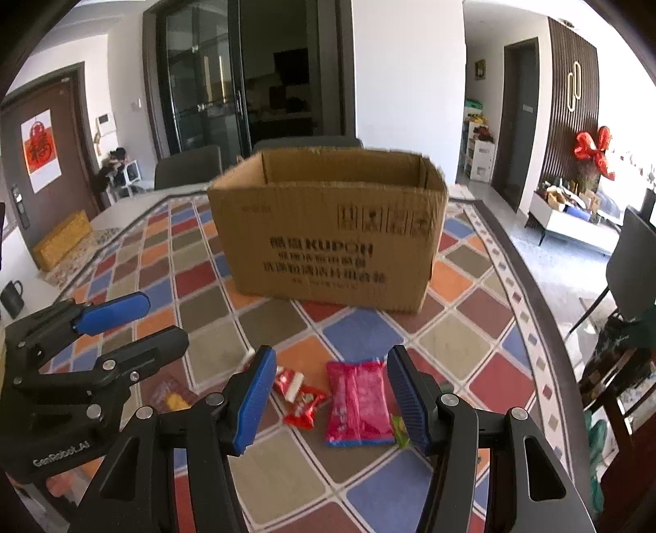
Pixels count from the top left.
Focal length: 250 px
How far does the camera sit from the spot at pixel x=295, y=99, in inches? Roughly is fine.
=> Close to 111 inches.
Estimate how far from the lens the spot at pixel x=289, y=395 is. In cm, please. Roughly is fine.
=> Depth: 21 centimeters.
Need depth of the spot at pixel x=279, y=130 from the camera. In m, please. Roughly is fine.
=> 2.95 meters or so.
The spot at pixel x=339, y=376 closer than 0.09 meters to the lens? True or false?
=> False
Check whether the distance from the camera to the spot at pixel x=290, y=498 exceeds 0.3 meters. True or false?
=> False
